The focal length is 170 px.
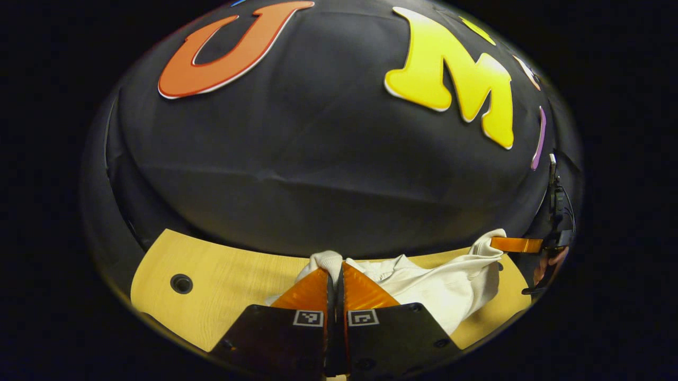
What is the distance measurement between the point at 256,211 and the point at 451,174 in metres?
0.329

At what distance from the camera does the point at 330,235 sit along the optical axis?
284 mm

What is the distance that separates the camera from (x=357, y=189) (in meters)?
0.241

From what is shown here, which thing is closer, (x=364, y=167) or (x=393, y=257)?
(x=364, y=167)

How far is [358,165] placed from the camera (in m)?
0.223

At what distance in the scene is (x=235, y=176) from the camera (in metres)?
0.212

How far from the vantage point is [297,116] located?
0.186m

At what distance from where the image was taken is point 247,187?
22.3 cm

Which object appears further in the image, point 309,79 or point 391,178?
point 391,178

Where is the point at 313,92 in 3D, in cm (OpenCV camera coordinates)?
(-3.0, -14.3, 17.3)

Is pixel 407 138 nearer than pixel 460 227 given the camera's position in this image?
Yes

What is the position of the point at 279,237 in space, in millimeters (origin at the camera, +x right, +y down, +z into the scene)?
(-102, 86, 277)

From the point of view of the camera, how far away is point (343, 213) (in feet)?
0.856

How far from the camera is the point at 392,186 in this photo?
0.242 meters

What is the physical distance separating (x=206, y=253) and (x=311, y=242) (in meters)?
0.213

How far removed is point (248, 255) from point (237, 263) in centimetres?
2.9

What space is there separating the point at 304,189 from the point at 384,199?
4.79 inches
